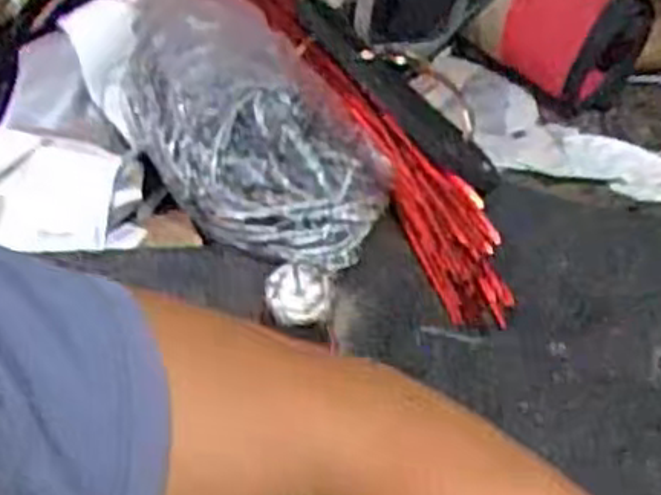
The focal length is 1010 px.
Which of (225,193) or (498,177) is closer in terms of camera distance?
(225,193)

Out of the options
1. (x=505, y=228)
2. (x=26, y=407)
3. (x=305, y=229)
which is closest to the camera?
(x=26, y=407)

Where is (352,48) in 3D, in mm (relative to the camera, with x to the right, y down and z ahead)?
(22, -202, 1026)

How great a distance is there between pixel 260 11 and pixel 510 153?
0.297 metres

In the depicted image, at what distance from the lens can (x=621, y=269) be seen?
1022 mm

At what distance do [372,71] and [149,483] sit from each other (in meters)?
0.785

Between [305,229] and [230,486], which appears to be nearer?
[230,486]

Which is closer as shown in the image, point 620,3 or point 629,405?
point 629,405

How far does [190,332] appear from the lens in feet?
1.018

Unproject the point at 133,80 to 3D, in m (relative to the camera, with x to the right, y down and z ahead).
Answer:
(-0.189, -0.161, 0.973)

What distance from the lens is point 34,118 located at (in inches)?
37.32

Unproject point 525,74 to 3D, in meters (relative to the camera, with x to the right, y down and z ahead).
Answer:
(0.221, -0.197, 1.149)

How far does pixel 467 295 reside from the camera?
957 millimetres

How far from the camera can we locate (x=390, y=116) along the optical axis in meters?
1.010

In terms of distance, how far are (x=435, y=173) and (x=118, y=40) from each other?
34.7 cm

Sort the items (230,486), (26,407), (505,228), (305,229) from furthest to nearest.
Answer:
(505,228) > (305,229) > (230,486) > (26,407)

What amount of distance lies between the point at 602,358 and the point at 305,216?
0.309 metres

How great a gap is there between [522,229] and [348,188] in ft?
0.709

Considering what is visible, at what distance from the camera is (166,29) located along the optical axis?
40.34 inches

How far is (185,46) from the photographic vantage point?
1000mm

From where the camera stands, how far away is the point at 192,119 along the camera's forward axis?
36.68 inches

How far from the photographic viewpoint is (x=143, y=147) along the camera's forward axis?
3.050ft

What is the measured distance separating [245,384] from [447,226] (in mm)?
660
